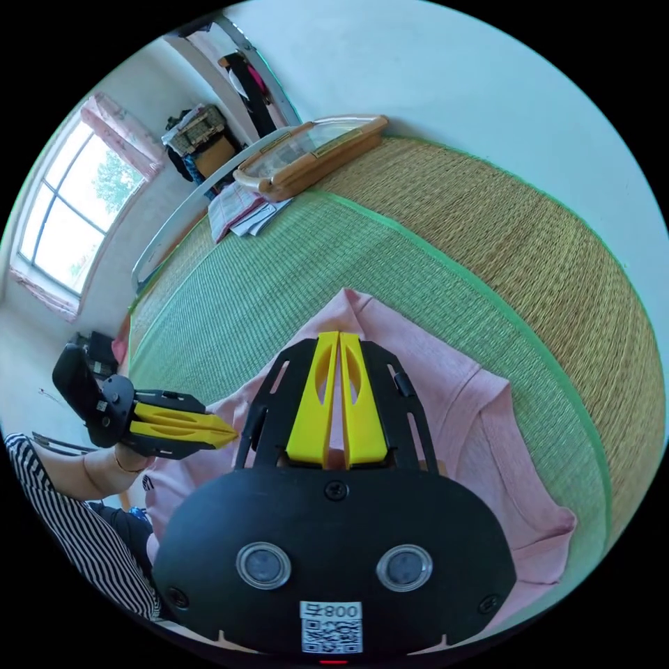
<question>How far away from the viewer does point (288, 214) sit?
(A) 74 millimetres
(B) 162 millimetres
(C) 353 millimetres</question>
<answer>(C)</answer>
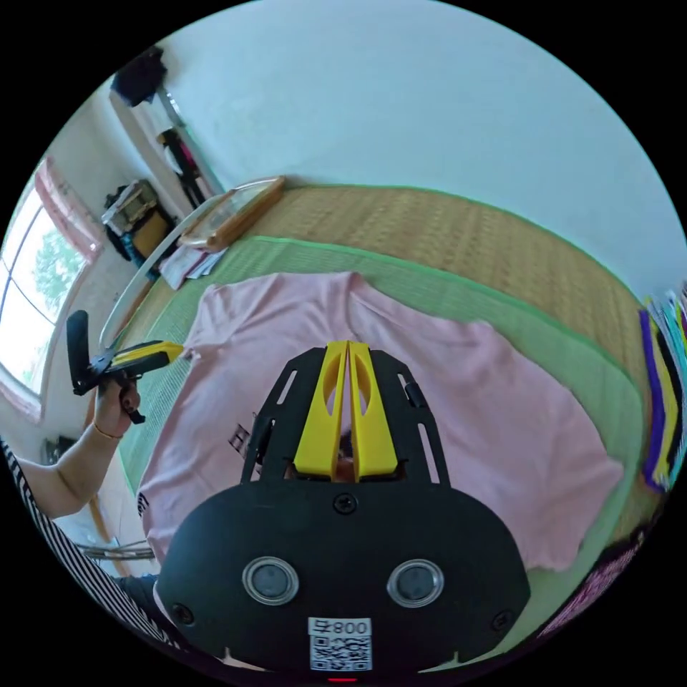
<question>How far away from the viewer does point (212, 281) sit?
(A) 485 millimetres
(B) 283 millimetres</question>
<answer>(A)</answer>
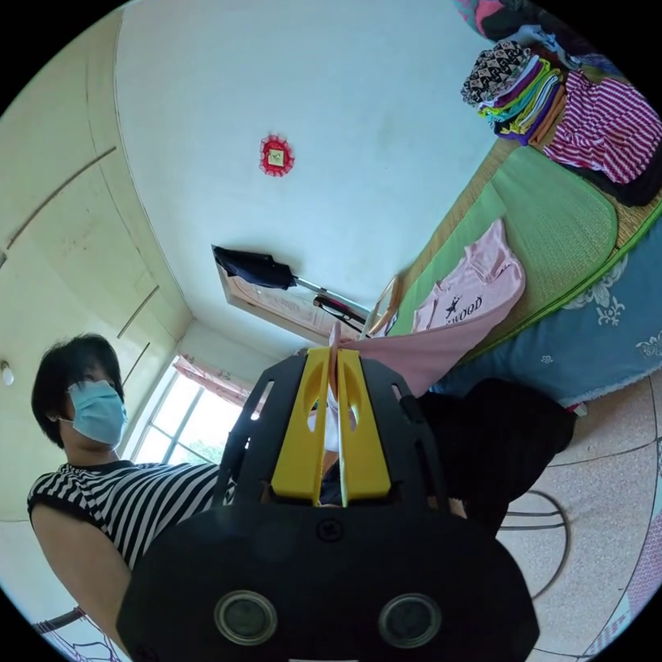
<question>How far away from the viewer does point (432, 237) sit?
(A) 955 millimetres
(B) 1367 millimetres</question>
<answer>(B)</answer>
